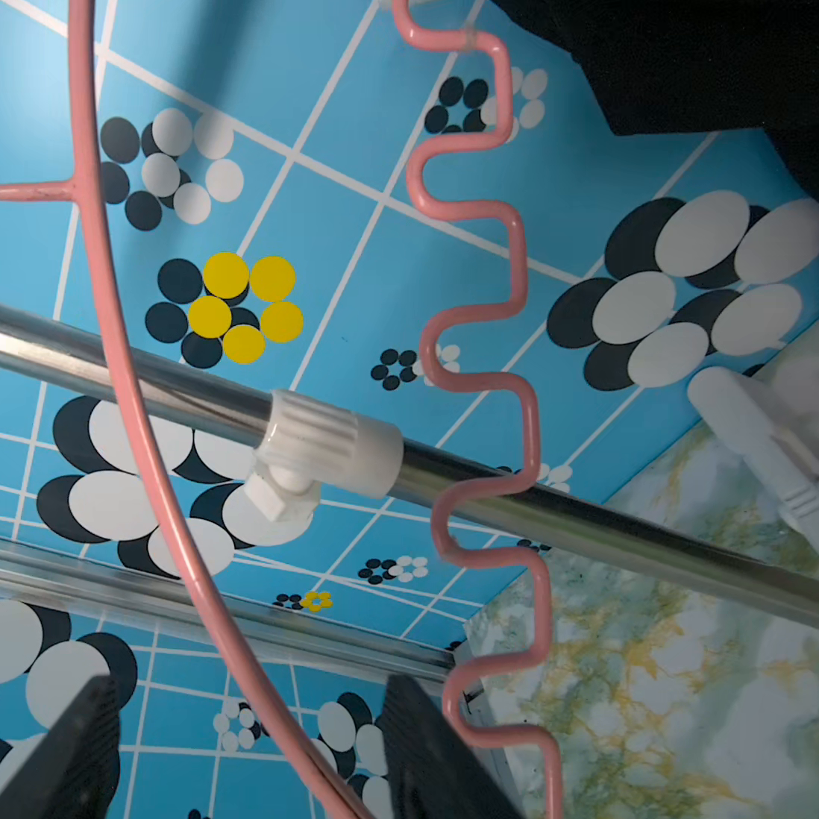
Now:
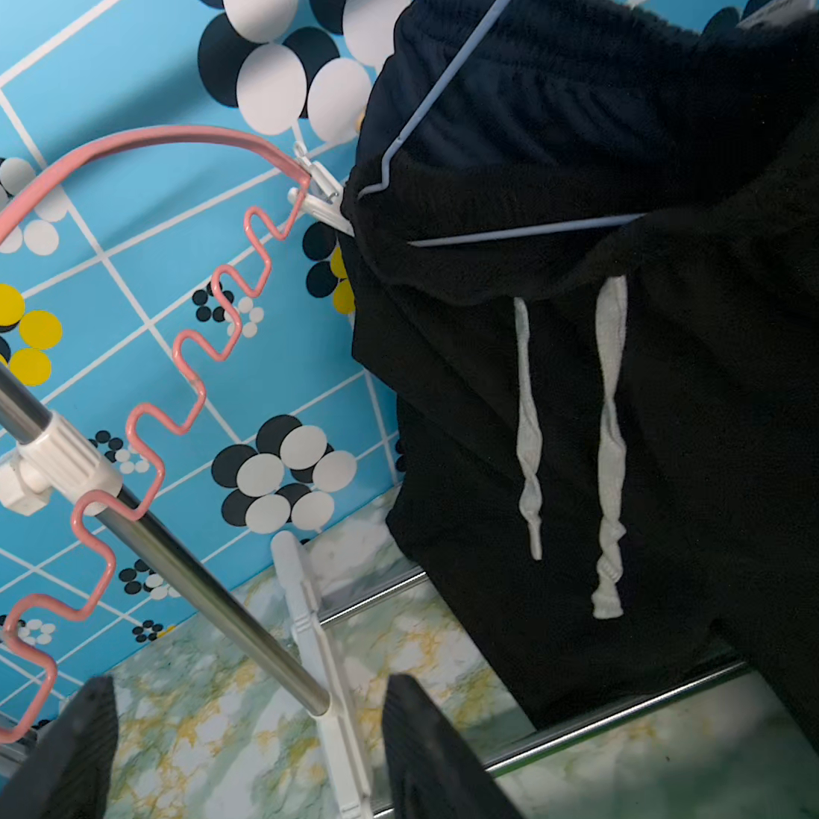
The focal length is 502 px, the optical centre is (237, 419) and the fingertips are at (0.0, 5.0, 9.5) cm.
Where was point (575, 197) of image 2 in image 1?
out of view
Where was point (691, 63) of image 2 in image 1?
out of view
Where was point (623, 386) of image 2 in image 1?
out of view
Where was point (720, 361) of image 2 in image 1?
out of view
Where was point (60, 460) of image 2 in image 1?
[304, 451]
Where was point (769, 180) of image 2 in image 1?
out of view
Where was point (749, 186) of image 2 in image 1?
out of view
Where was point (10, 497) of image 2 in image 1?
[273, 509]
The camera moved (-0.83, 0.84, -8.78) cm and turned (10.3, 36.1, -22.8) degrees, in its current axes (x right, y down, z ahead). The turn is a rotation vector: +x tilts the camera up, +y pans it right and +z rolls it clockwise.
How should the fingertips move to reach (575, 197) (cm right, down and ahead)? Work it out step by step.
In image 1: out of view, so can't triangulate
Estimated depth ≈ 21.1 cm
Right of the camera ≈ 14.2 cm
Down from the camera ≈ -8.7 cm
Offset = (right, down, depth) - fingertips = (14.2, -8.7, 21.1) - (0.0, 5.0, 9.5) = (14.2, -13.7, 11.6) cm
Between the fingers? no
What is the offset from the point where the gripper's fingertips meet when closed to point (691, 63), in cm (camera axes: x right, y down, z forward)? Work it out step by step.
In image 1: out of view, so can't triangulate
Estimated depth ≈ 19.2 cm
Right of the camera ≈ 17.4 cm
Down from the camera ≈ -12.8 cm
Offset = (right, down, depth) - fingertips = (17.4, -12.8, 19.2) - (0.0, 5.0, 9.5) = (17.4, -17.8, 9.7) cm
Between the fingers? no
